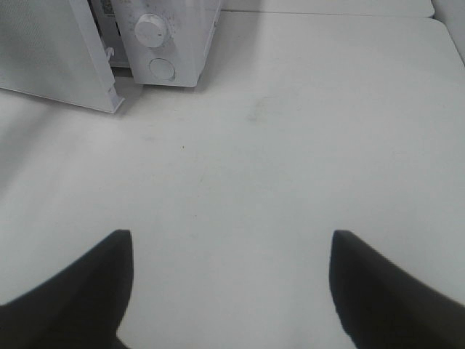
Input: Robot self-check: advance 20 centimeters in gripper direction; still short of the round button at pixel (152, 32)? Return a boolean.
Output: true
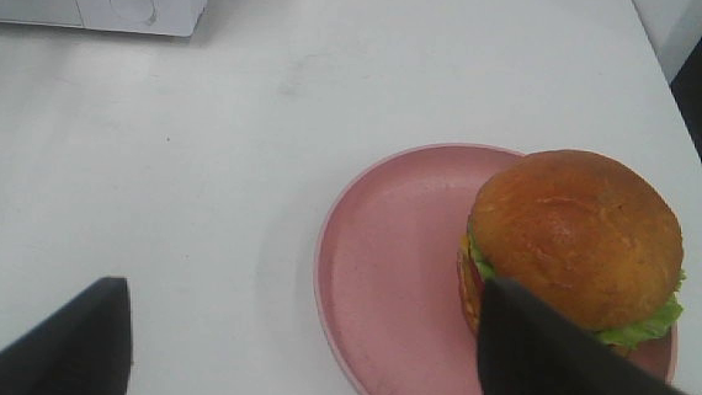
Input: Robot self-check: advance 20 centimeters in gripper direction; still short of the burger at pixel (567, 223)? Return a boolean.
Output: false
